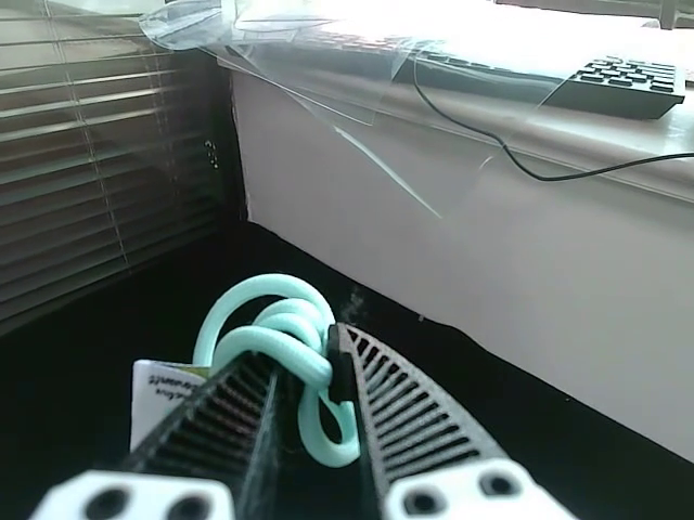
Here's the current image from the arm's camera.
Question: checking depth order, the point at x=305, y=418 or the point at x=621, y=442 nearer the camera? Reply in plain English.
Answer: It's the point at x=305, y=418.

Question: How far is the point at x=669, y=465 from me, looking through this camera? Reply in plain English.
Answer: Around 421 millimeters.

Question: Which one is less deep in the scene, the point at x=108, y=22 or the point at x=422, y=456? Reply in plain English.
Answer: It's the point at x=422, y=456.

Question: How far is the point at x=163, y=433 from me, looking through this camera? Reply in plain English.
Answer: Around 89 millimeters.

